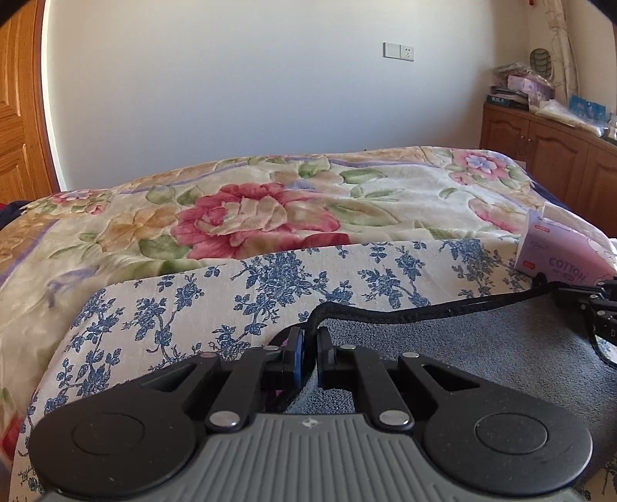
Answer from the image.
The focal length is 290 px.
**What's the z-distance of the point at 498,98 from the camera?**
110.8cm

**farther from camera: the grey towel located at 482,348 or the point at 286,107?**
The point at 286,107

**What is the depth value of the point at 162,86?**
100.2cm

**Give a pixel on a floral blanket, and its distance along the optical axis in centimeters.**
270,209, 44.4cm

**Locate the blue-flowered sheet and estimate the distance from the camera (centimeters).**
193,309, 23.3cm

